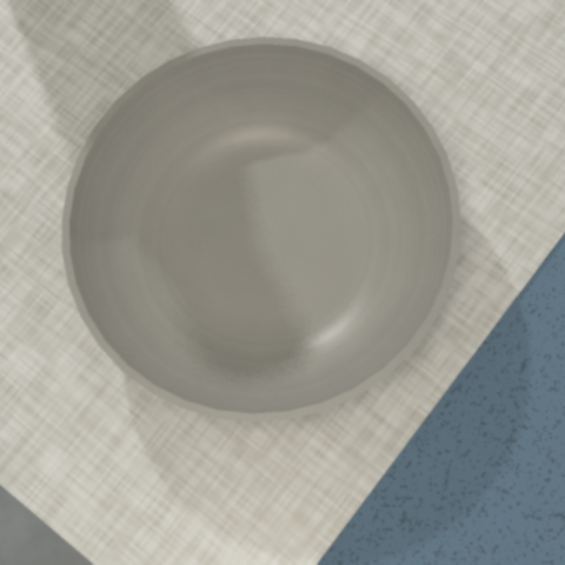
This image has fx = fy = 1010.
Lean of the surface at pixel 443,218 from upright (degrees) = 31 degrees
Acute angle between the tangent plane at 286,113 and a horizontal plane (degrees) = 33 degrees
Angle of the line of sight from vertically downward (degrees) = 14 degrees
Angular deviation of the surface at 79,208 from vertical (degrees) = 29 degrees
